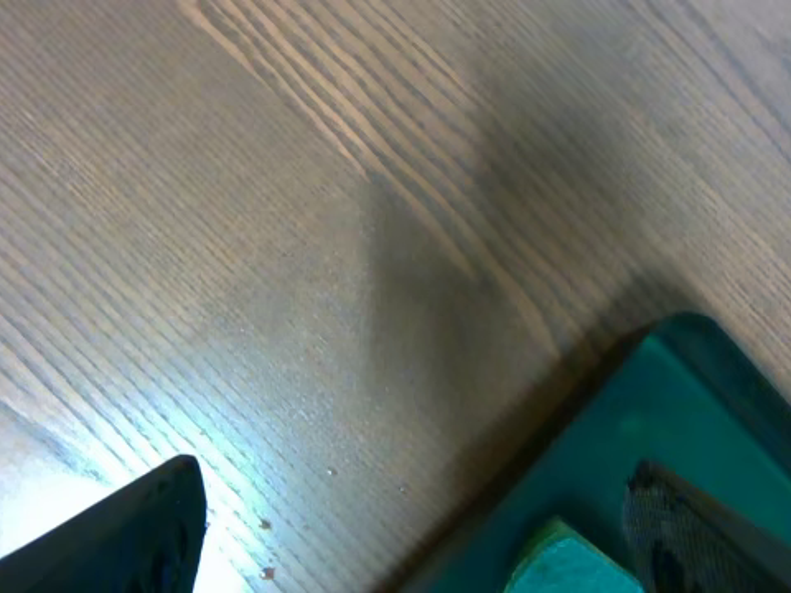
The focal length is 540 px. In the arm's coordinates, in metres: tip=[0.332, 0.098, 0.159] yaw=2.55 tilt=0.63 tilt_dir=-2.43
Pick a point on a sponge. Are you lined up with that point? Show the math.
Sponge: pixel (569, 559)
Going straight down, the gripper lands at: (345, 417)
Error right in the picture ≈ 0.098 m
Error up in the picture ≈ -0.060 m
Picture right, in the arm's axes = (cos(yaw), sin(yaw)) = (cos(2.55), sin(2.55)) = (-0.830, 0.558)
Picture up, in the arm's axes = (-sin(yaw), cos(yaw)) = (-0.558, -0.830)
Move = error right × picture right + error up × picture up = 0.098 × (-0.830, 0.558) + (-0.060) × (-0.558, -0.830) = (-0.048, 0.104) m
Target = tip + move = (0.332, 0.098) + (-0.048, 0.104) = (0.284, 0.202) m
Distance to move = √((-0.048)² + 0.104²) = 0.115 m
Lined up (within 0.02 m)? 0.115 ≥ 0.02, so no
